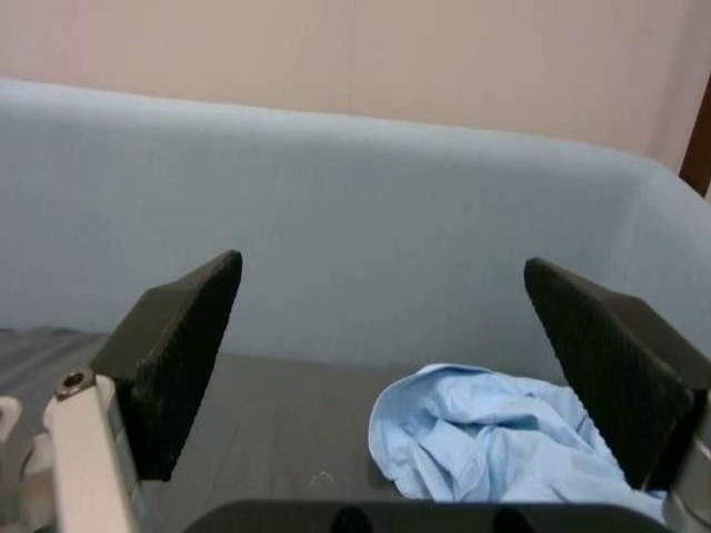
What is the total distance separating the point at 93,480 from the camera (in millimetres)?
58

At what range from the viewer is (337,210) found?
70.6 centimetres

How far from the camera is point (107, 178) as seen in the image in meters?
0.68

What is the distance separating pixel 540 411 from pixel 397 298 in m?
0.35

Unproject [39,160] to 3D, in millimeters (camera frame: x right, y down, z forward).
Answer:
(-587, -154, 669)

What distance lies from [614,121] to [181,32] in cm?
99.1

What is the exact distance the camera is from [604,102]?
32.62 inches

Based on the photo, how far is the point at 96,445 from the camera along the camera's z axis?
0.06m

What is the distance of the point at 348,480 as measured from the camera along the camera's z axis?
46.9cm

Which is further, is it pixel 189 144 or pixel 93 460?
pixel 189 144

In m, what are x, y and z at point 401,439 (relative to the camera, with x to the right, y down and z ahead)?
(0.067, 0.173, 0.489)

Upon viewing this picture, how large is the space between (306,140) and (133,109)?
0.33 m

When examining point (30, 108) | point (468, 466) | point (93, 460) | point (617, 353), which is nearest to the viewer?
point (93, 460)

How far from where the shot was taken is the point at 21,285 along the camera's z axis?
2.327 ft

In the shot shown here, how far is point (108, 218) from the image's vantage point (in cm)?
69.1

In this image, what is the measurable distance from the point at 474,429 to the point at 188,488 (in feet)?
1.21

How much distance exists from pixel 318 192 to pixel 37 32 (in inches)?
25.37

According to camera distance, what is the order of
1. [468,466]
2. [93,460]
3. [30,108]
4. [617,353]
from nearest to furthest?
[93,460] < [617,353] < [468,466] < [30,108]

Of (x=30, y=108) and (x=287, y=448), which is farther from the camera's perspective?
(x=30, y=108)

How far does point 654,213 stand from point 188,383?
2.818 ft

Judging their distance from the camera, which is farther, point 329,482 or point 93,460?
point 329,482

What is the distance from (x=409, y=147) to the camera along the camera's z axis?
0.69 meters

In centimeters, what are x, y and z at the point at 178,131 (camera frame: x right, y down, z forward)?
(-32.6, -19.4, 67.1)
